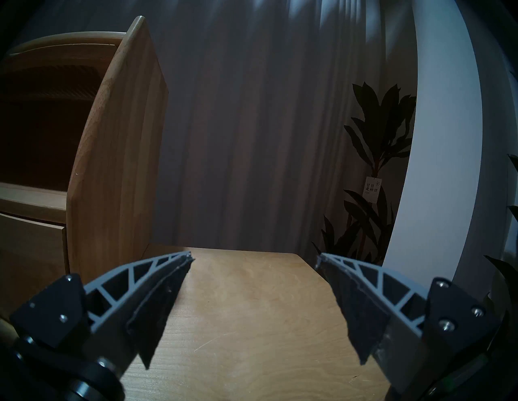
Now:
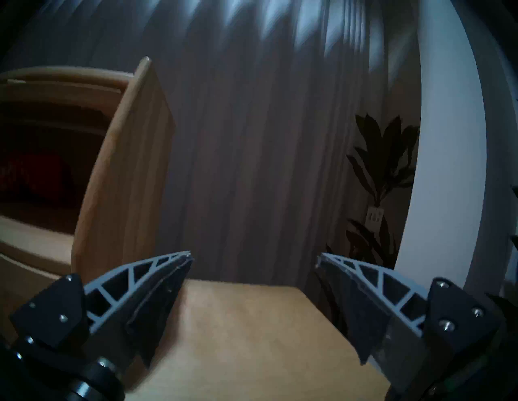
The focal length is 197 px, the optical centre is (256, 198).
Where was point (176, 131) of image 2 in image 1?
[169, 104]
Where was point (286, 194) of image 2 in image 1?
[283, 167]
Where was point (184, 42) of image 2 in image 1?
[175, 14]
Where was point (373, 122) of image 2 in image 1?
[371, 91]
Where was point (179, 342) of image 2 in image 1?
[180, 302]
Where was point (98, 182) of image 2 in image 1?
[92, 129]
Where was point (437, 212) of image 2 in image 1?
[435, 174]
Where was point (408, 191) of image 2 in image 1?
[405, 164]
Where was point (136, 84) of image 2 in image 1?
[128, 38]
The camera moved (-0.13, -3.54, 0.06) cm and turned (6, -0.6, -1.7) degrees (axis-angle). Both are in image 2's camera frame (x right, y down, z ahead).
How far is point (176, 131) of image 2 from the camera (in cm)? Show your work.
Match in image 1: (169, 104)
Lens distortion: small
With the camera's turn undone = (169, 104) rotated by (-6, 0.6, 1.7) degrees = (178, 126)
Disparity in y = 126 - 131 = -5 px, too small to triangulate
Estimated depth ≈ 100.8 cm
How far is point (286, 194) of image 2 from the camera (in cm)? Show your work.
Match in image 1: (283, 167)
Lens distortion: small
With the camera's turn undone = (283, 167) rotated by (-6, 0.6, 1.7) degrees = (285, 189)
Disparity in y = 189 - 194 = -5 px, too small to triangulate
Estimated depth ≈ 115.8 cm
